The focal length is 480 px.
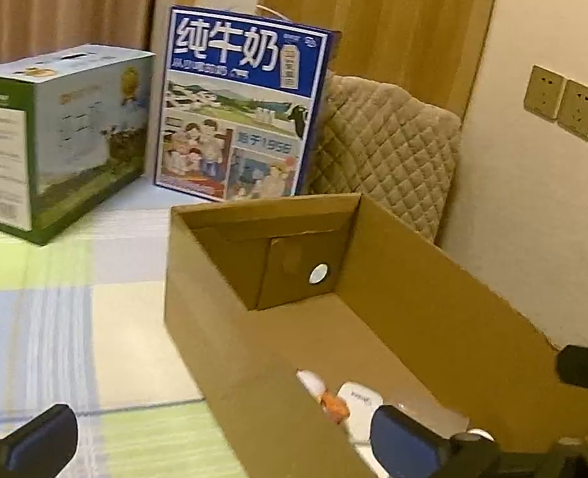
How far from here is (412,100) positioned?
0.840 m

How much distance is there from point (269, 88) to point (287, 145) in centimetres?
8.2

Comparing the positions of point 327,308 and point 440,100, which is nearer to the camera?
point 327,308

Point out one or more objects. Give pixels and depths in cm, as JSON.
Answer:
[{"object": "green-and-white carton", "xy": [59, 137], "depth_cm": 49.8}, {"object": "blue milk carton", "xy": [248, 105], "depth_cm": 63.4}]

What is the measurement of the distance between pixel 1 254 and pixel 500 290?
894 mm

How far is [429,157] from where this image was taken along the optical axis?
2.941 feet

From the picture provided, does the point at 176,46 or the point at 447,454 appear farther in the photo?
the point at 176,46

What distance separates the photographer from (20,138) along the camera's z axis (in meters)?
0.458

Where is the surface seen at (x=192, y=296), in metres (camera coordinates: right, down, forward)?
(-0.080, 0.045, 0.370)

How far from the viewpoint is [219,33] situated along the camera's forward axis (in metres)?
0.597

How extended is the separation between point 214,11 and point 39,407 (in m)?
0.523

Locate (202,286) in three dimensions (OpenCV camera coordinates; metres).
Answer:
(-0.067, 0.035, 0.347)

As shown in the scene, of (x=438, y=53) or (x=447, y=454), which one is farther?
(x=438, y=53)

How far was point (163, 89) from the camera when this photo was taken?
65.0cm

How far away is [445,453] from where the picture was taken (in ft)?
0.308

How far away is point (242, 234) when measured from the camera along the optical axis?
17.37 inches

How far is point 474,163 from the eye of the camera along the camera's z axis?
0.974 meters

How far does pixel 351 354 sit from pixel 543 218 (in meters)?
0.572
